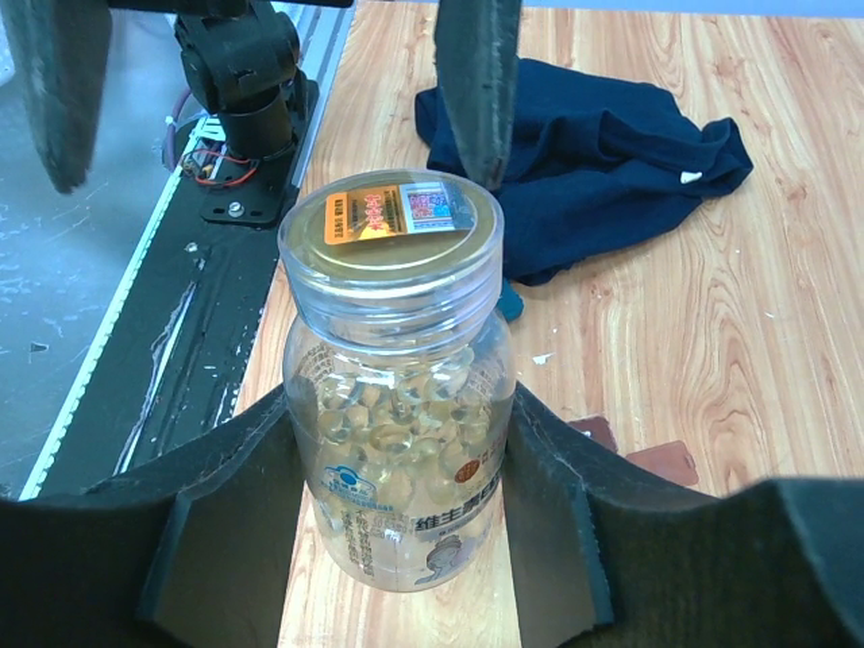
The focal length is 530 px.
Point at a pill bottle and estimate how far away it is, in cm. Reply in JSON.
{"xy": [400, 384], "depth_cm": 9.3}
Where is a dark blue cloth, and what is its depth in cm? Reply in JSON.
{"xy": [604, 147], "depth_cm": 42.4}
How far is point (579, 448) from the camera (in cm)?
9.2
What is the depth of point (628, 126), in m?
0.41
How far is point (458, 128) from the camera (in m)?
0.14
